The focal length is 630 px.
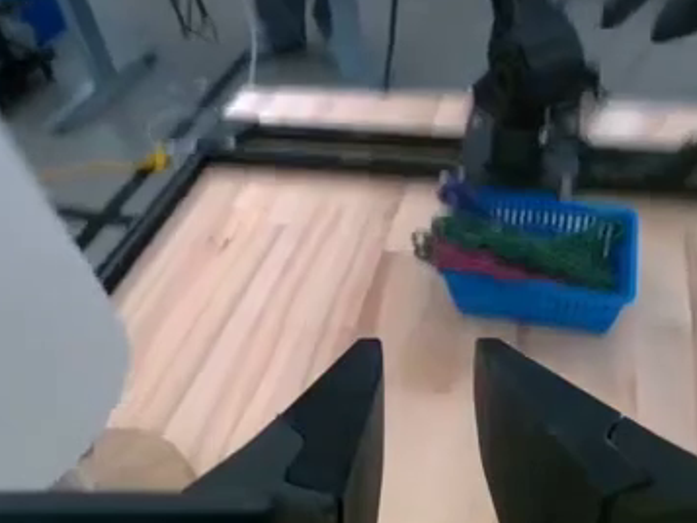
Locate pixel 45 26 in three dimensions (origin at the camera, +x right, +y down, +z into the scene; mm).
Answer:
(-1476, -1149, 3127)

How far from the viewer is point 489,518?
417 millimetres

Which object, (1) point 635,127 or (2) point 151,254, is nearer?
(2) point 151,254

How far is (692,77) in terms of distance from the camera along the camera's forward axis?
2.330 metres

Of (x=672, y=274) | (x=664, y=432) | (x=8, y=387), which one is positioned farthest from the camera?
(x=672, y=274)

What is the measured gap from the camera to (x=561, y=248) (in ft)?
1.653

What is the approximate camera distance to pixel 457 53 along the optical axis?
8.660ft

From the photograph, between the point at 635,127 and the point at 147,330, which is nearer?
the point at 147,330

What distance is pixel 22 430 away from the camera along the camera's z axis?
0.261 m

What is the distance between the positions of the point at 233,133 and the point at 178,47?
2649mm

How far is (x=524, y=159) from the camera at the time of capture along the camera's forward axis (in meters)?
0.615

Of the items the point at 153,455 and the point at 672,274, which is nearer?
the point at 153,455

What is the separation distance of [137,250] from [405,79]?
2.056 meters

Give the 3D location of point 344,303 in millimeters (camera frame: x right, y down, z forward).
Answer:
(-3, 38, 578)

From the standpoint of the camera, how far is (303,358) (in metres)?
0.537

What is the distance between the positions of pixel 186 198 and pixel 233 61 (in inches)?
96.53

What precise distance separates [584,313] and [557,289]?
34 mm

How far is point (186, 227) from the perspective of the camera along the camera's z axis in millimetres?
687

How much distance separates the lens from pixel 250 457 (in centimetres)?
6.7

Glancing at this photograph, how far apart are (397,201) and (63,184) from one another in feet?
6.754

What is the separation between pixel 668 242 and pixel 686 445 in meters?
0.218

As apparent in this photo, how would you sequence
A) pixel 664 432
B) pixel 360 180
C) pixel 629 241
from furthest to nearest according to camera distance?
1. pixel 360 180
2. pixel 629 241
3. pixel 664 432

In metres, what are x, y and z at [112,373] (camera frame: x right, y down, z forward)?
(-0.113, 0.054, 0.307)
